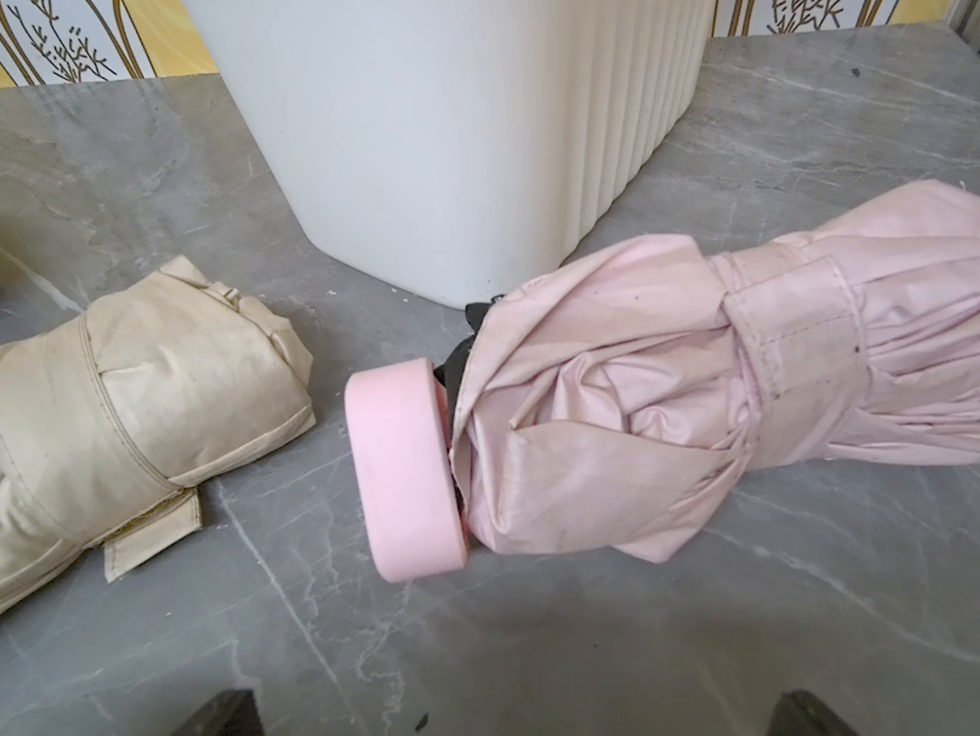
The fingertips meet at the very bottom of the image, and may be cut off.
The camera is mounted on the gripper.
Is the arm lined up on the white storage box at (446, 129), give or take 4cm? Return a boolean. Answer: false
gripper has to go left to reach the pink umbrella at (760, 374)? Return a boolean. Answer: false
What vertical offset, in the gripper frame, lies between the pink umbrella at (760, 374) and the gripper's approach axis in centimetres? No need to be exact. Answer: up: 3
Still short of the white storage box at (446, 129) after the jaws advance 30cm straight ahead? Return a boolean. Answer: false
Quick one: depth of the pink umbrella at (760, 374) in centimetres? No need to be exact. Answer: 14
